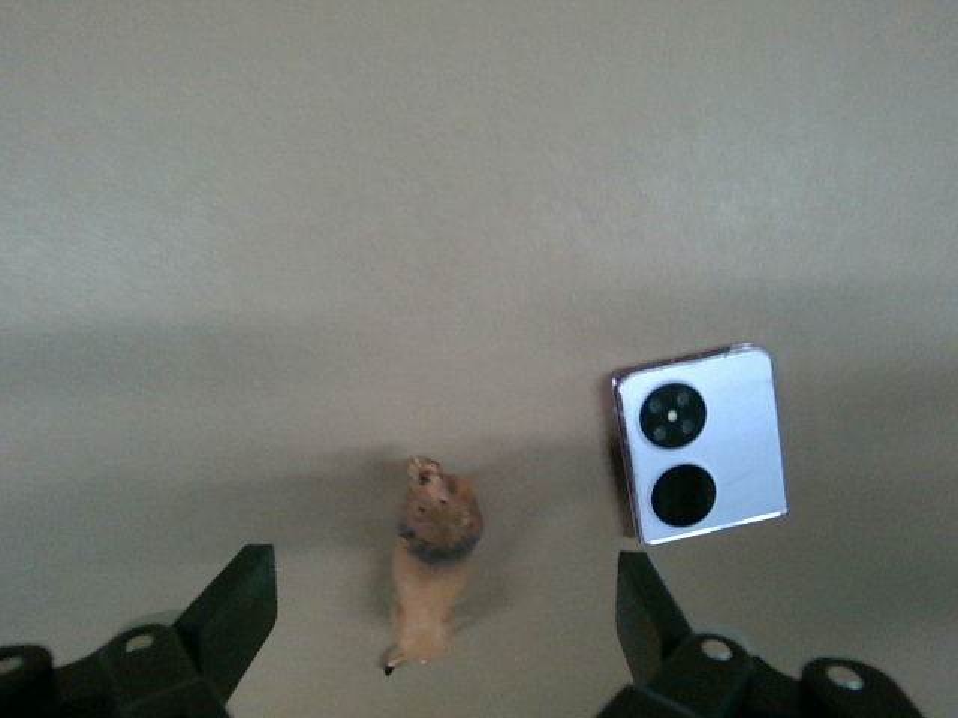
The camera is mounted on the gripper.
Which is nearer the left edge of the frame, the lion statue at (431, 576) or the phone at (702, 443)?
The lion statue
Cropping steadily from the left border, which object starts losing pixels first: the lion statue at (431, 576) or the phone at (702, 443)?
The lion statue
